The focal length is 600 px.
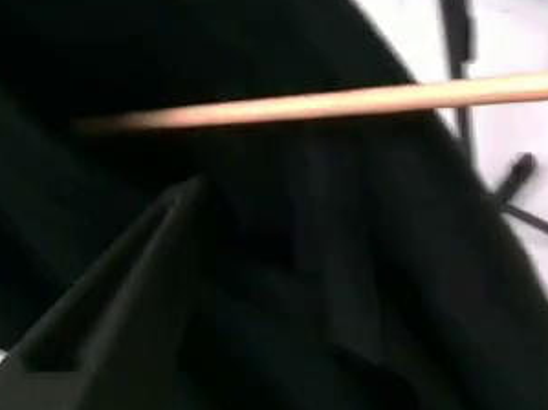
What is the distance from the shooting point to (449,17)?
2.381ft

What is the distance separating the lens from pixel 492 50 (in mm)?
1407

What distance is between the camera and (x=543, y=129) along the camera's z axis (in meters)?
1.233

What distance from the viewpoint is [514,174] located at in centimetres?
115.7

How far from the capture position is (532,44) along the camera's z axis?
137.4 centimetres
